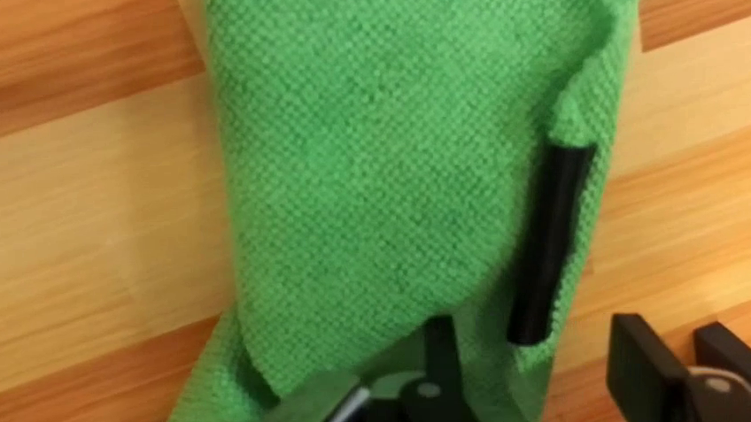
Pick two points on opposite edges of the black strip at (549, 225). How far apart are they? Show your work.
True size ≈ 5.3 cm
Endpoints: (520, 345), (569, 148)
Size in the image = sqrt((569 - 520)^2 + (345 - 148)^2) = 203 px
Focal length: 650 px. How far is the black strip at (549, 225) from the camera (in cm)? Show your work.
Depth = focal length * true size / size in the image = 650 * 5.3 / 203 = 17.0 cm
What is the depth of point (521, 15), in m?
0.151
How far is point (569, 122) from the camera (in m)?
0.158
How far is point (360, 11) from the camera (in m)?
0.144
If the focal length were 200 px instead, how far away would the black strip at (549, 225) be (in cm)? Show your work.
Depth = focal length * true size / size in the image = 200 * 5.3 / 203 = 5.2 cm
